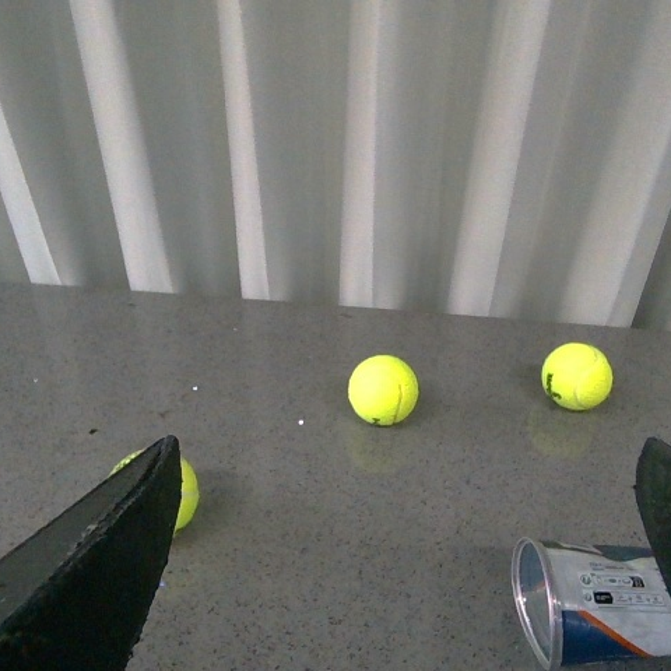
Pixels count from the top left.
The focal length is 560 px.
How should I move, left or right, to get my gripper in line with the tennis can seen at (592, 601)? Right
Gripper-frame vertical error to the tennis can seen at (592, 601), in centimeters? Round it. 22 cm down
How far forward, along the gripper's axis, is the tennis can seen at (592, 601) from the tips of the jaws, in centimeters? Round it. 12 cm
